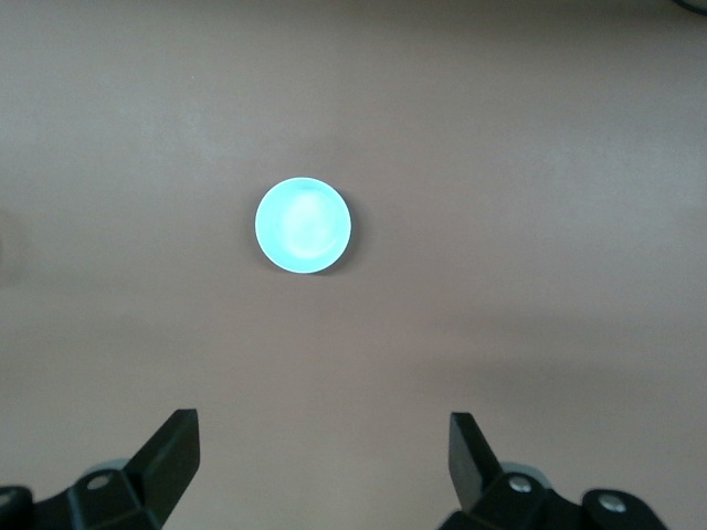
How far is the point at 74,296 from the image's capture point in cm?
60.1

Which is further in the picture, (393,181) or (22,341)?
(22,341)

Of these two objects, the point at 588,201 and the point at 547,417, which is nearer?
the point at 588,201

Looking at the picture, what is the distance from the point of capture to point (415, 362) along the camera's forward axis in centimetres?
60.3

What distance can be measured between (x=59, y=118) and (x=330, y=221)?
39.0 centimetres

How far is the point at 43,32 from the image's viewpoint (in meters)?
0.55

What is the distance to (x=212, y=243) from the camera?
58.7 centimetres

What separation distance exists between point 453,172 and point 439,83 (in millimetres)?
116

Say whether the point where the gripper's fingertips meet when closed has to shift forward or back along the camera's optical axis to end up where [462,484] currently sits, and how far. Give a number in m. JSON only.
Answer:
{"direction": "back", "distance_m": 0.034}

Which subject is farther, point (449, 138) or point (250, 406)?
point (250, 406)

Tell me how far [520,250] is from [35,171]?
66.9cm

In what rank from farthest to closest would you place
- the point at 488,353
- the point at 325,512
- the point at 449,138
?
the point at 325,512 → the point at 488,353 → the point at 449,138

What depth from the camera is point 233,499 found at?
25.18 inches

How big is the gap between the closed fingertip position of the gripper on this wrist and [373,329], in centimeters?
43.7

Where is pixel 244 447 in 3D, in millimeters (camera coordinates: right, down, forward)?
(-164, 267, 627)

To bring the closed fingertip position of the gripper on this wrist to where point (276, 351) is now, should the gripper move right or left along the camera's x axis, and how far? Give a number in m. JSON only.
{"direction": "left", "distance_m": 0.102}

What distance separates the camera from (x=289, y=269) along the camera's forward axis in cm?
55.4

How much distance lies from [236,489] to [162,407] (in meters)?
0.17

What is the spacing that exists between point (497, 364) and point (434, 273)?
159 millimetres

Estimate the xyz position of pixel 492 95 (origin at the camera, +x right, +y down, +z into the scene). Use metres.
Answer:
(0.176, -0.222, 0.551)

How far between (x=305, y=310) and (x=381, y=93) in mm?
308

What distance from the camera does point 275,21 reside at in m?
0.54

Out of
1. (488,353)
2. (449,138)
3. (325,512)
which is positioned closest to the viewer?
(449,138)

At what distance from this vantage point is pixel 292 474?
63.1cm

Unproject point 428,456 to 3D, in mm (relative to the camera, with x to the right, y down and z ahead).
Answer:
(105, 278, 622)

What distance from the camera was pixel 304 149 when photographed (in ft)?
1.86

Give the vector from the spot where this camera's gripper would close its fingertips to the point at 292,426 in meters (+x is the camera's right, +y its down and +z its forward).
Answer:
(-0.083, 0.174, 0.457)
